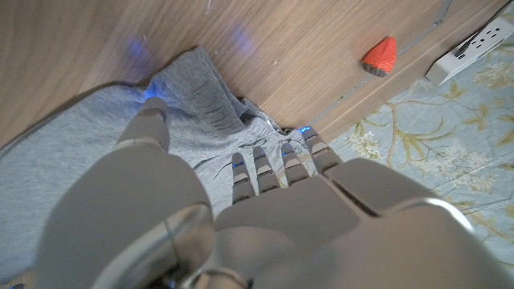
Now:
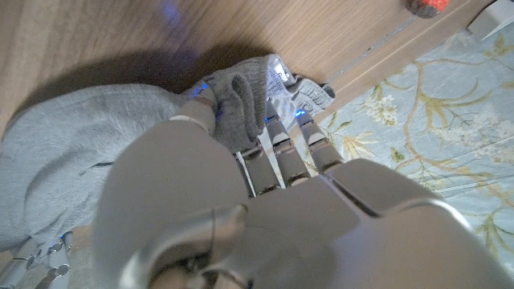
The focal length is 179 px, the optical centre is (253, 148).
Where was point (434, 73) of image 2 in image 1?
[405, 112]
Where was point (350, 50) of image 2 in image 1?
[325, 99]
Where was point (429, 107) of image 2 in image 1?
[406, 142]
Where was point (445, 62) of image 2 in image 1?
[413, 103]
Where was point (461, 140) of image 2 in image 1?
[439, 170]
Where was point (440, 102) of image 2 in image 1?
[414, 137]
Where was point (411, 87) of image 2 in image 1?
[388, 124]
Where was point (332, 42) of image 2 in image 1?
[308, 95]
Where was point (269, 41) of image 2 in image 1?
[254, 99]
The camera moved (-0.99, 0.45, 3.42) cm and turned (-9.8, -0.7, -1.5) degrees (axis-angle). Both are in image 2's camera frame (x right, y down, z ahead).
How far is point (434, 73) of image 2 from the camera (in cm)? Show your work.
In image 1: (405, 112)
Lens distortion: small, but non-square pixels can throw off triangulation
Estimated depth ~ 46.6 cm
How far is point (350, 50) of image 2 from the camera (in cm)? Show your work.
In image 1: (325, 99)
Lens distortion: small, but non-square pixels can throw off triangulation
Estimated depth ~ 28.1 cm
